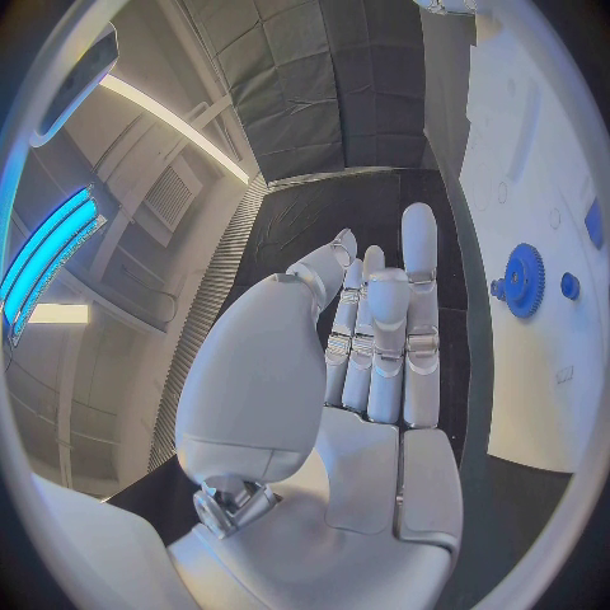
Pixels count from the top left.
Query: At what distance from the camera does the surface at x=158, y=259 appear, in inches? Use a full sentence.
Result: Looking through the camera, the surface at x=158, y=259 is about 58.3 inches away.
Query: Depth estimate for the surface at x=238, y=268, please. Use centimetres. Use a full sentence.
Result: The surface at x=238, y=268 sits 133.1 centimetres from the camera.
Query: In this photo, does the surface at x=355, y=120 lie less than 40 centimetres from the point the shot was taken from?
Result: no
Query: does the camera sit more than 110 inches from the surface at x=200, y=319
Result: no
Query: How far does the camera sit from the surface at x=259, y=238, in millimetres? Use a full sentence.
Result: The depth of the surface at x=259, y=238 is 1327 millimetres.
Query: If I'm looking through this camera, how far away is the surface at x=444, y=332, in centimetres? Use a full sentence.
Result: Seen from the camera, the surface at x=444, y=332 lies at a depth of 61.8 centimetres.
